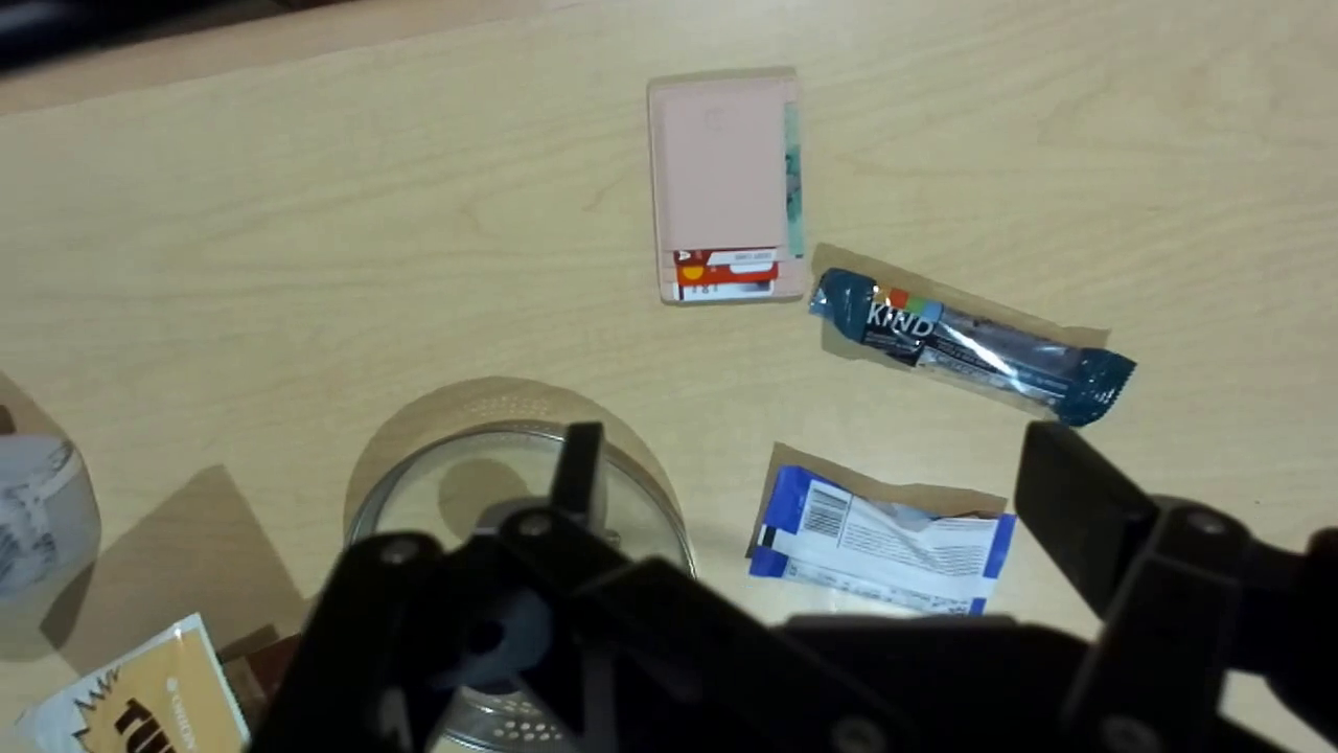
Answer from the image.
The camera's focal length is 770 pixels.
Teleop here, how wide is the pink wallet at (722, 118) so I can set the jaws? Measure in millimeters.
76 millimeters
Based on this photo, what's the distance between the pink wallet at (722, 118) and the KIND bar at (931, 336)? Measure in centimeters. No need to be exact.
16 centimeters
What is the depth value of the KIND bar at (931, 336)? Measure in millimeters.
402 millimeters
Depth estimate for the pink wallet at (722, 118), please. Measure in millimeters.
391 millimeters
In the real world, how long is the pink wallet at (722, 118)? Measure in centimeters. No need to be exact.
11 centimeters
